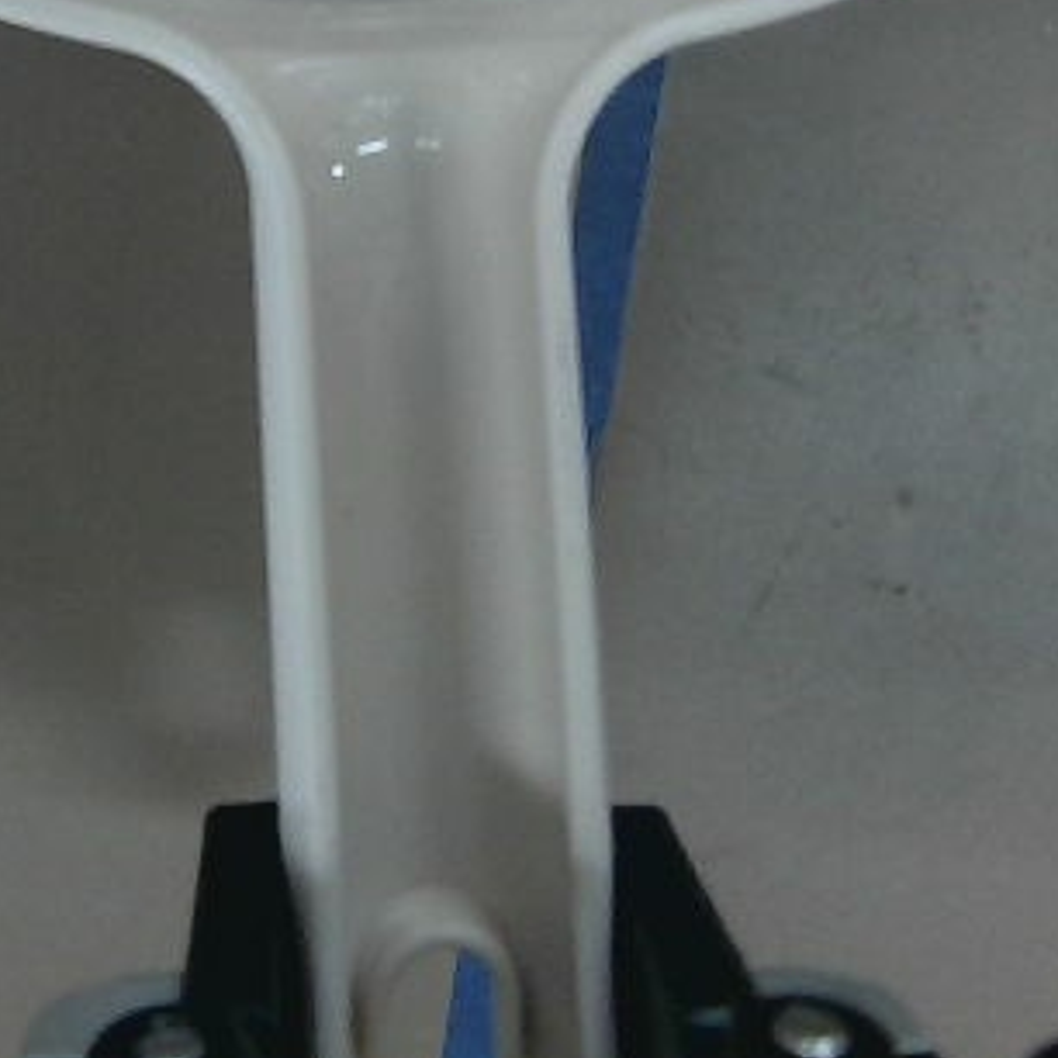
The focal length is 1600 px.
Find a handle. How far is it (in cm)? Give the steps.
Pixel: (437, 713)
Endpoints: (410, 55), (444, 947)
Size in pixels = √((444 - 410)² + (947 - 55)²) = 893 px
Real size ≈ 8.1 cm
Distance from the camera = focal length × real size / size in pixels = 1600 × 8.1 / 893 = 14.5 cm
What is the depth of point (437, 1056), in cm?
20.6
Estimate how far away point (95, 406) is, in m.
0.229
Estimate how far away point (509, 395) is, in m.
0.148
